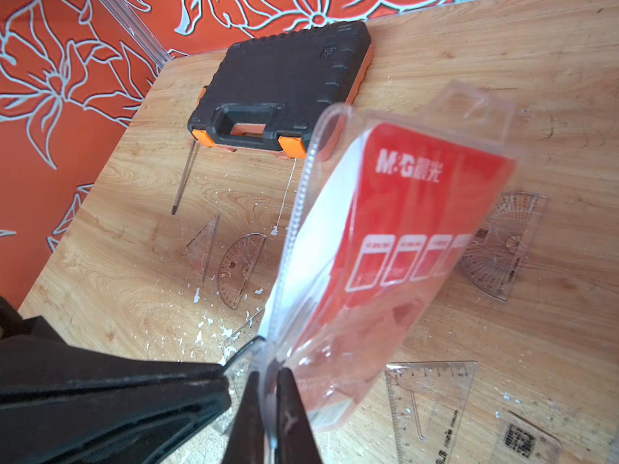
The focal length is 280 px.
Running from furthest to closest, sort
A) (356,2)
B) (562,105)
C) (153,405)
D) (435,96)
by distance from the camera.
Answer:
(356,2)
(435,96)
(562,105)
(153,405)

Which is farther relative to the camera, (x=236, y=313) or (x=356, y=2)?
(x=356, y=2)

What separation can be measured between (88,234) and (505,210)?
707 mm

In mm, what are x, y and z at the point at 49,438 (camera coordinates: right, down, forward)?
(-84, 62, 82)

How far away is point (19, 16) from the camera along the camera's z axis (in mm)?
502

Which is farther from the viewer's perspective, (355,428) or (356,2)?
(356,2)

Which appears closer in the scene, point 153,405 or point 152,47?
point 153,405

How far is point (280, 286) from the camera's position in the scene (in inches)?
3.69

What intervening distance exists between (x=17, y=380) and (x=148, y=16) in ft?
2.782

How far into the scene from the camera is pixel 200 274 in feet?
1.306

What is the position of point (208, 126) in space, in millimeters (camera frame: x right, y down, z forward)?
(-163, -159, 433)

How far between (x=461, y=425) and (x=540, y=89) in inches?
12.32

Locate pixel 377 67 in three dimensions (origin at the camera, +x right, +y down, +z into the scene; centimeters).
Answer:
(9.6, -22.3, 42.4)

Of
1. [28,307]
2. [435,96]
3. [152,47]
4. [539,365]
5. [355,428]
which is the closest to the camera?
[539,365]

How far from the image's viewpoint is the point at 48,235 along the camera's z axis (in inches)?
24.01

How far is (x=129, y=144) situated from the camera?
0.639 m

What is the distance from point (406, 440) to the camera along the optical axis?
25.0cm

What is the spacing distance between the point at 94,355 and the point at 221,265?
287 millimetres

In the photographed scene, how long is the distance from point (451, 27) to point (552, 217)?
0.274 m

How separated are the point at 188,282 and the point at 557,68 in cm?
49.4

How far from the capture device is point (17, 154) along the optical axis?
539 mm

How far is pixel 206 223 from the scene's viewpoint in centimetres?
43.5

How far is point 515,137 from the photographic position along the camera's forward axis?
315 mm
